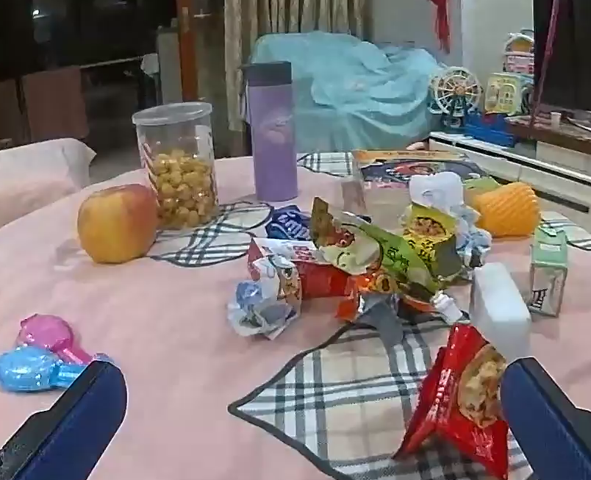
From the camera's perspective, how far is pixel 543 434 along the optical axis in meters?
0.082

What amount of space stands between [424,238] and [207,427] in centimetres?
22.6

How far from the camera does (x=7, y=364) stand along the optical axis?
0.911ft

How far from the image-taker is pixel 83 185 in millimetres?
1741

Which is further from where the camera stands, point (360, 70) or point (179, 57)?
point (179, 57)

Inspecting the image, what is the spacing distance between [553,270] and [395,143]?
1824mm

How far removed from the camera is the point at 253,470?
219 mm

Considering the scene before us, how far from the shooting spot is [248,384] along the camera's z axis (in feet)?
0.944

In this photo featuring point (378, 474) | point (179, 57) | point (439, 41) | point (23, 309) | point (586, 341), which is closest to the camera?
point (378, 474)

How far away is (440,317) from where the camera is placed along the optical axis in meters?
0.345

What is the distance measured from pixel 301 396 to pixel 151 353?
12.0 centimetres

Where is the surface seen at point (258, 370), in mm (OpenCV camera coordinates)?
(-26, 89, 301)

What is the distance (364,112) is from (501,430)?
75.85 inches

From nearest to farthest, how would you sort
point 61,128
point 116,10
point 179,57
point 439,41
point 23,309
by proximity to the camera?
1. point 23,309
2. point 439,41
3. point 179,57
4. point 116,10
5. point 61,128

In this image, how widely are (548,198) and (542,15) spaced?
75.6cm

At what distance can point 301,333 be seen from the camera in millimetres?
341

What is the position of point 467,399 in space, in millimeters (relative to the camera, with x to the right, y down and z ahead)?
(89, 84, 214)

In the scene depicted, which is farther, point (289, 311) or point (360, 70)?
point (360, 70)

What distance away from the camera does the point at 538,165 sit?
1.540 m

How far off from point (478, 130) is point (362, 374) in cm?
188.6

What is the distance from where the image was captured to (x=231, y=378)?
294mm

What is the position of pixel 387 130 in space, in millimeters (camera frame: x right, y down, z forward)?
(422, -507, 2031)
